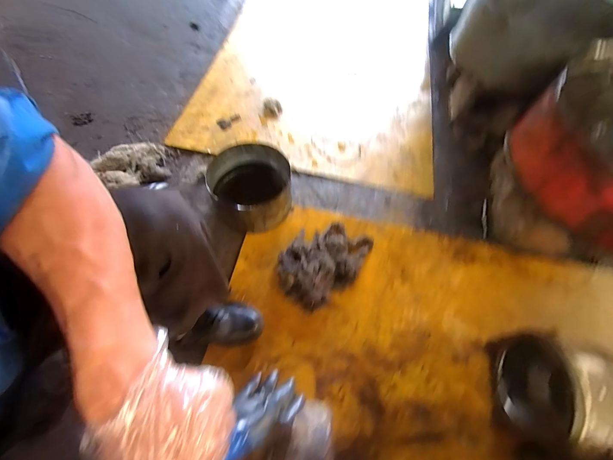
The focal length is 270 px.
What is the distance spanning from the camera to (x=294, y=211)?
88.2 centimetres

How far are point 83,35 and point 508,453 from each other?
6.477 feet

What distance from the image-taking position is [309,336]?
0.726 metres

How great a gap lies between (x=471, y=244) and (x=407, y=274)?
0.252 m

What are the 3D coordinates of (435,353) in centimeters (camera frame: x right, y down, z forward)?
(35.2, 33.6, 73.3)

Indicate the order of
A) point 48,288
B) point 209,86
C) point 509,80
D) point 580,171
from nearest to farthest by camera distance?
1. point 48,288
2. point 580,171
3. point 509,80
4. point 209,86

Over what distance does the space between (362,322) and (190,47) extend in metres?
1.288

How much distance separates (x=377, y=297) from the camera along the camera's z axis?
784mm

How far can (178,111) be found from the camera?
1.011m

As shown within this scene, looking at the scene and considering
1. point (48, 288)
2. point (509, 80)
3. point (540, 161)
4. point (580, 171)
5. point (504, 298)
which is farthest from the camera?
point (509, 80)

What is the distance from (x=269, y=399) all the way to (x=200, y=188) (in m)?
0.704

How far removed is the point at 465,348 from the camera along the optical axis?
29.31 inches

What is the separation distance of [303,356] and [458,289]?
0.500 m

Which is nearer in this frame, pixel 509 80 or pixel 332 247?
pixel 332 247

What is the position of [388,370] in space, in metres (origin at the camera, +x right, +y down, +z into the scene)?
(0.218, 0.372, 0.711)

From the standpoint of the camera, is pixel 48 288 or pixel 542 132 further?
pixel 542 132

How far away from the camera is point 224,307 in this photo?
714 mm

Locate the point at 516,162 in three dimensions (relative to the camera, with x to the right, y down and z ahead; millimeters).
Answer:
(604, -194, 773)

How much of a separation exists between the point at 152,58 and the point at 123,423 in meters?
1.340

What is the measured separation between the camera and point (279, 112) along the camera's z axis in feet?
3.471

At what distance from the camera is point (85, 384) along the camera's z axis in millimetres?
202

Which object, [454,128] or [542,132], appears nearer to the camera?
[542,132]

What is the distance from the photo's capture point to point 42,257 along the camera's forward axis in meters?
0.223
